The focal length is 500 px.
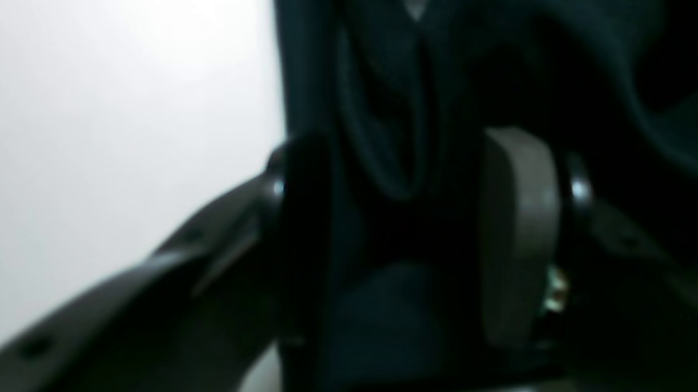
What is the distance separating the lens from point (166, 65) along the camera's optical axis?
0.15 m

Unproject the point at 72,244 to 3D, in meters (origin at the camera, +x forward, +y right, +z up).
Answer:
(0.144, -0.073, -0.013)

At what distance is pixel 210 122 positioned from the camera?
15.4 centimetres

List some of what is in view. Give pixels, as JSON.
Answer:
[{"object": "T-shirt", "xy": [641, 88]}]

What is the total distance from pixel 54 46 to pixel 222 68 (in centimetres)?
4.4

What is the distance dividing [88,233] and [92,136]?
0.03 meters

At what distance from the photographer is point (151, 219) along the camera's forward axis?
148mm

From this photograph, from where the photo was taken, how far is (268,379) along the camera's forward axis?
148mm

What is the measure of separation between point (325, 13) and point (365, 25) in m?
0.01

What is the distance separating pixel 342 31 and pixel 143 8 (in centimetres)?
5.8

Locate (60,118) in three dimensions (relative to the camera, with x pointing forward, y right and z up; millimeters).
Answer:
(147, -78, 21)

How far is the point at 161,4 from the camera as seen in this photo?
15.4cm

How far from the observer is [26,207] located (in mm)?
143

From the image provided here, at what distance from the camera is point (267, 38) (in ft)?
0.51

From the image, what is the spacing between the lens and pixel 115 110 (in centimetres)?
15.0
